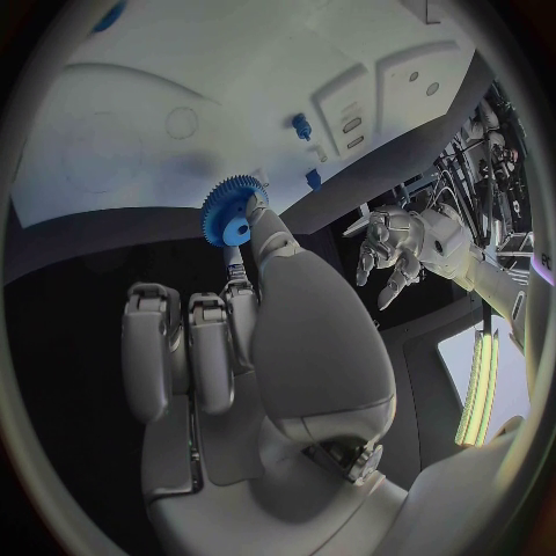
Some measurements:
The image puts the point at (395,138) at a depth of 17.4 cm.
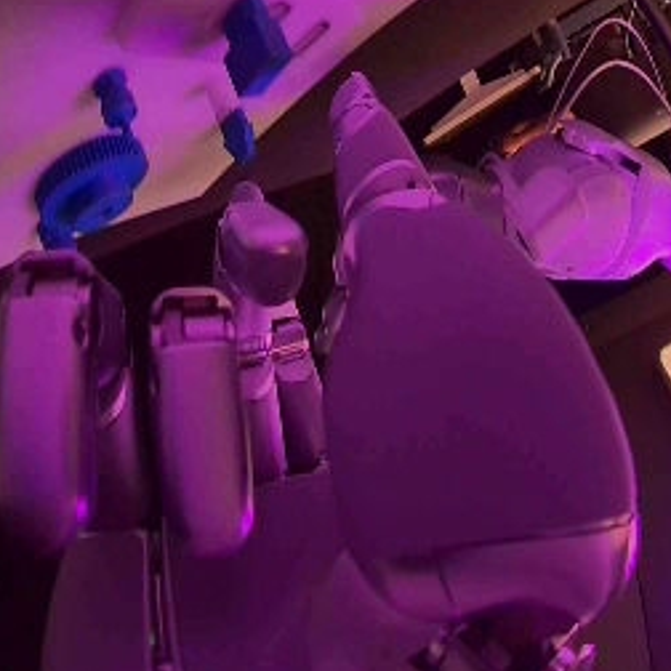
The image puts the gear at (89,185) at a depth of 13.9 cm.
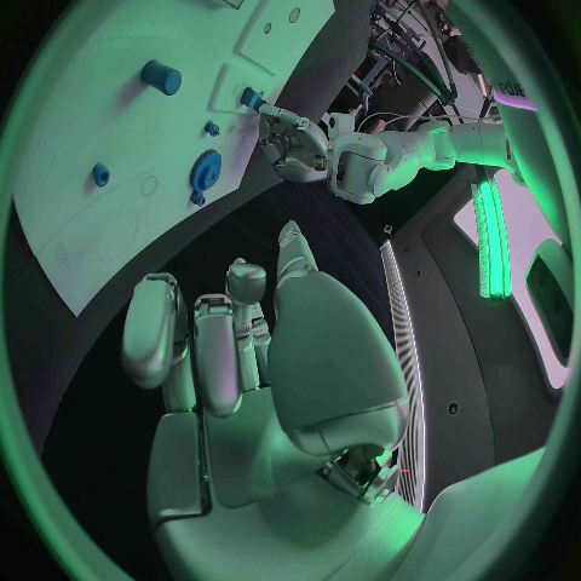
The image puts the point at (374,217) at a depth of 238.9 cm.
